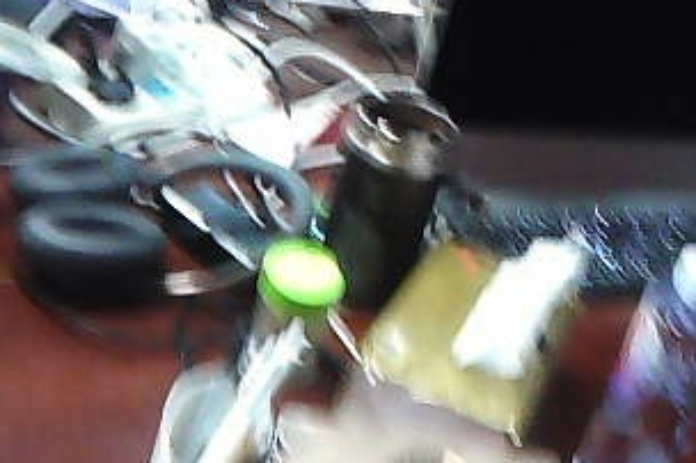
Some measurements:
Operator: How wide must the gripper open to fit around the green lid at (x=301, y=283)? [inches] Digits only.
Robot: 2.2
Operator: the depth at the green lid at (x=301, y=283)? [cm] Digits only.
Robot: 67.2
